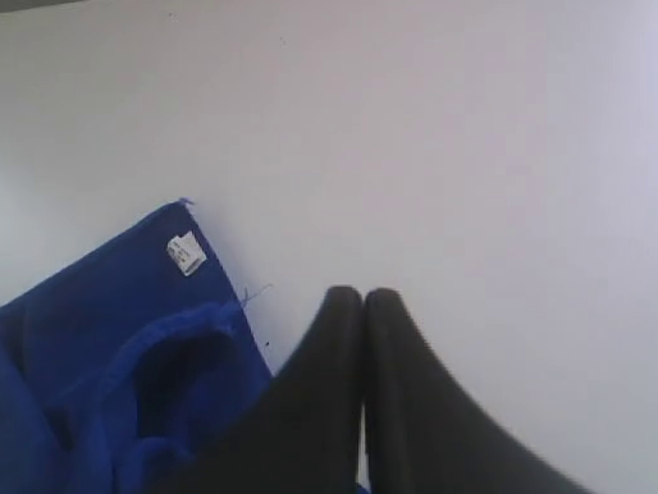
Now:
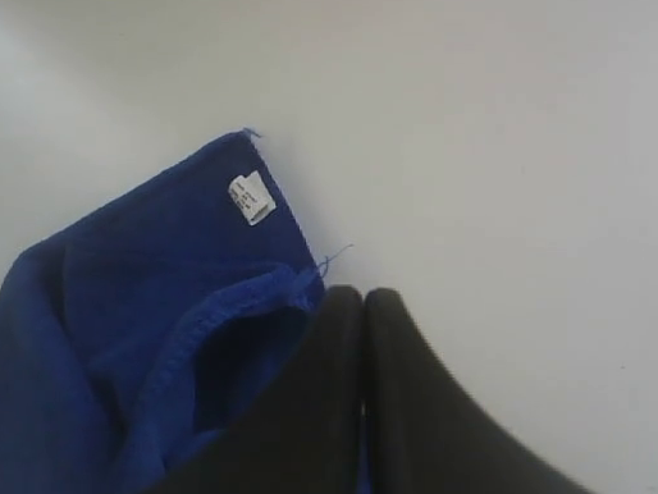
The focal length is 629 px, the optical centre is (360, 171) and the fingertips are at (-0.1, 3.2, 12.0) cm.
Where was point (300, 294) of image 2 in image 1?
[224, 322]
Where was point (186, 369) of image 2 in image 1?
[130, 381]
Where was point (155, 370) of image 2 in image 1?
[103, 380]
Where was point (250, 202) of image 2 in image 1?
[185, 257]
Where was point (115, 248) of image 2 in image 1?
[68, 304]
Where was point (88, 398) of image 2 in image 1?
[43, 425]
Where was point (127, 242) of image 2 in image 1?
[78, 298]
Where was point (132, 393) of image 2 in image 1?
[82, 403]
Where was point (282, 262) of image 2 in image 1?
[210, 301]
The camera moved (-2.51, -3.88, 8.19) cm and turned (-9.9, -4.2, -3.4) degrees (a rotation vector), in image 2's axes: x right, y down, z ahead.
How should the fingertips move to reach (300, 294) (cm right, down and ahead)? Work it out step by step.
Match in image 1: (224, 322)
Lens distortion: small
Corrected for the turn = (224, 322) rotated by (9.9, 4.2, 3.4) degrees = (269, 203)
Disparity in y = 203 − 294 = -91 px
Pixels from centre = 203 − 171 = 32 px
Depth = (focal length × move down − pixels from centre × move ahead) / disparity = (629 × (-3.88) − 32 × 8.19) / (-91) = (-2440.52 − 262.08) / (-91) = -2702.6 / (-91) = 29.7 cm
Right of the camera = (x − centre x) × depth / focal length = (300 − 360) × 29.7 / 629 = -2.8 cm
Down from the camera = (y − centre y) × depth / focal length = (294 − 171) × 29.7 / 629 = 5.8 cm
Offset = (right, down, depth) − fingertips = (-2.8, 5.8, 29.7) − (-0.1, 3.2, 12.0) = (-2.7, 2.6, 17.7) cm
Is that point where the fingertips would close? no
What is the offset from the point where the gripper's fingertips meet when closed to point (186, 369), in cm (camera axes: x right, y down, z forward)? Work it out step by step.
Match in image 1: (130, 381)
Lens distortion: small
Corrected for the turn = (130, 381) rotated by (9.9, 4.2, 3.4) degrees = (181, 251)
Disparity in y = 251 − 369 = -118 px
Pixels from centre = 251 − 171 = 80 px
Depth = (focal length × move down − pixels from centre × move ahead) / disparity = (629 × (-3.88) − 80 × 8.19) / (-118) = (-2440.52 − 655.2) / (-118) = -3095.72 / (-118) = 26.2 cm
Right of the camera = (x − centre x) × depth / focal length = (186 − 360) × 26.2 / 629 = -7.2 cm
Down from the camera = (y − centre y) × depth / focal length = (369 − 171) × 26.2 / 629 = 8.2 cm
Offset = (right, down, depth) − fingertips = (-7.2, 8.2, 26.2) − (-0.1, 3.2, 12.0) = (-7.1, 5.0, 14.2) cm
Is that point where the fingertips would close? no
